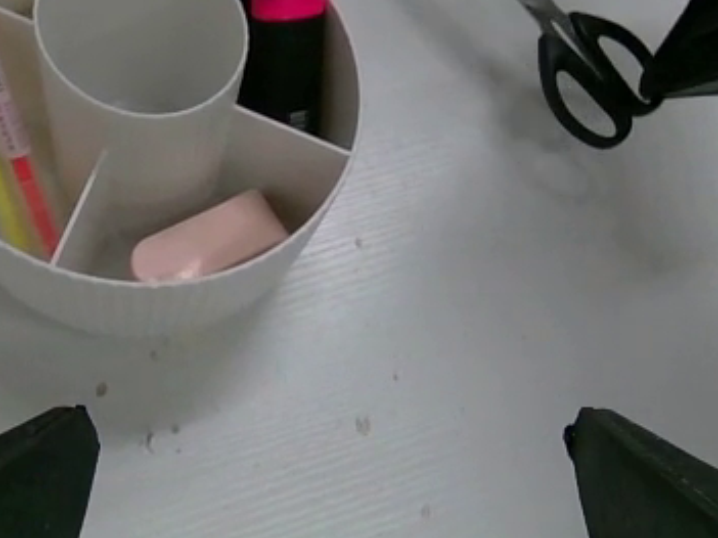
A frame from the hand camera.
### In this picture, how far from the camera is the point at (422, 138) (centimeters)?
39.6cm

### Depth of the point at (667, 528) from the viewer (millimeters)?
101mm

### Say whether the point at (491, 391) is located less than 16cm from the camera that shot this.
nope

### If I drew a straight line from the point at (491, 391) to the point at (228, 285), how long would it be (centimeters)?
15.3cm

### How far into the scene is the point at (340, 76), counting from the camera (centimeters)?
29.5cm

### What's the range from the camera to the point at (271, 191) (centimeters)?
30.0cm

